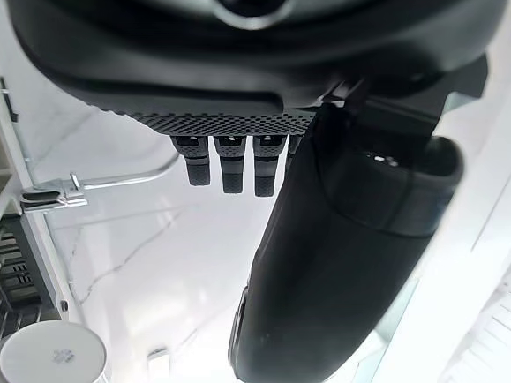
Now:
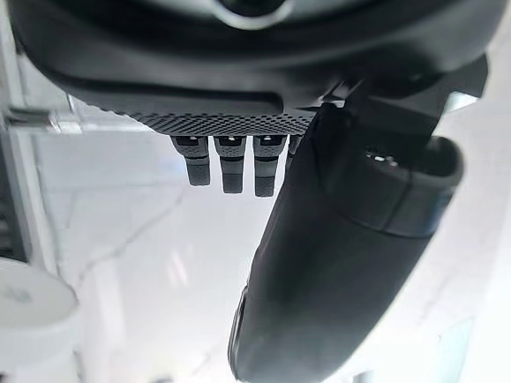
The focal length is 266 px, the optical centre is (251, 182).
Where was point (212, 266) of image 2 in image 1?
[200, 268]
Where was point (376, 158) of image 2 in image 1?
on the gripper
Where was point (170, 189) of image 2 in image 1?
[164, 212]
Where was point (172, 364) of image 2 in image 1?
[167, 341]
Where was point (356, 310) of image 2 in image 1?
on the gripper
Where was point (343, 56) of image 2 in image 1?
on the gripper
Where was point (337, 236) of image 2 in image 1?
on the gripper
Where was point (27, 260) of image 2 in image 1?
[52, 302]
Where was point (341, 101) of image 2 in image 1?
on the gripper
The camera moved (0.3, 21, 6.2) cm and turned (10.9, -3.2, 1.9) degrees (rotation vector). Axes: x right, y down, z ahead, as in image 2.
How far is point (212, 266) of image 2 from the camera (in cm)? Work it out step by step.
In image 1: (200, 268)
Lens distortion: small
Corrected for the turn = (200, 268) rotated by (-10.9, 3.2, -1.9) degrees = (216, 329)
Parallax in y = 329 - 266 = 63 px
Pixels from centre = 329 - 182 = 147 px
Depth = (focal length * move down - pixels from centre * move ahead) / parallax = (266 * 21 - 147 * 6.2) / 63 = (5586 - 911.4) / 63 = 4674.6 / 63 = 74.2 cm
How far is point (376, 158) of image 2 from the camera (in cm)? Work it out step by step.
In image 1: it moves with the camera, so can't triangulate
Depth by eye: about 5.6 cm
